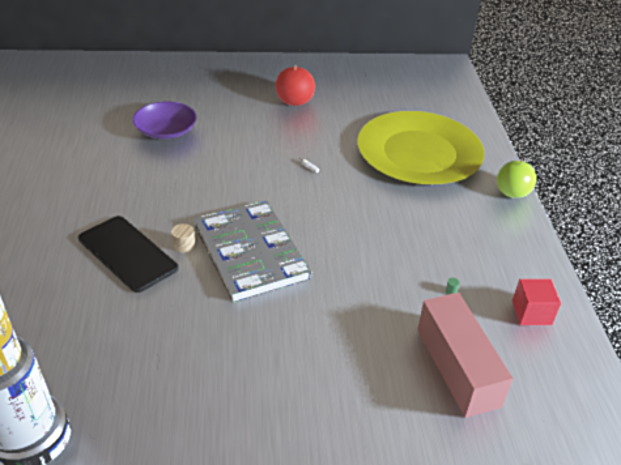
Operator: If I'm looking through this camera, how far away is the plate at (421, 146)?
Robot: 1266 mm.
Operator: Is it the cube at (536, 302) or the spot at pixel (302, 103) that's closer to the camera?
Robot: The cube at (536, 302) is nearer.
Operator: Given 2000 mm, is the block at (463, 354) nearer the camera than that? (Y/N)
Robot: Y
Operator: Measure how much further back the spot at pixel (101, 235) is relative to the spot at pixel (436, 320).
Robot: The gap is 177 mm.
